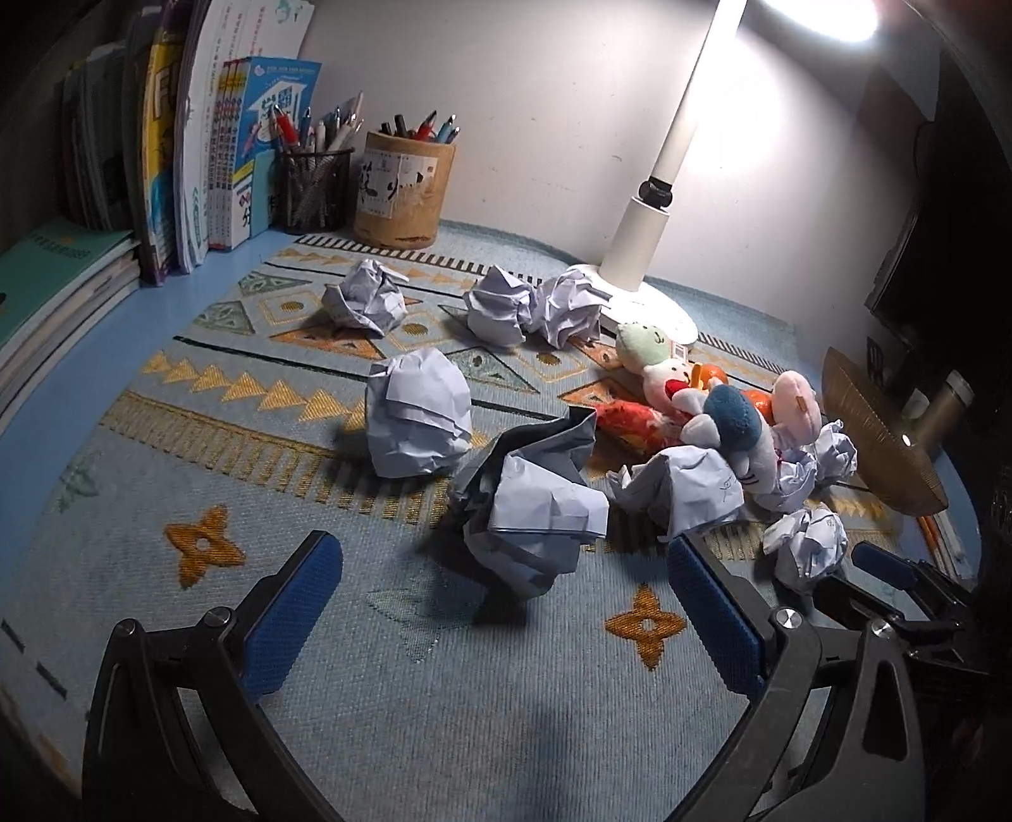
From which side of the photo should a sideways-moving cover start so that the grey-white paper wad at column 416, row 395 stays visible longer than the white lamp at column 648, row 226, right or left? right
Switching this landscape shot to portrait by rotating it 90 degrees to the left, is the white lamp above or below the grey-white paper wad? above
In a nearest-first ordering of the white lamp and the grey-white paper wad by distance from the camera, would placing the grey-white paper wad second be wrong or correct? wrong
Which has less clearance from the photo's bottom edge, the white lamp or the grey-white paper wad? the grey-white paper wad
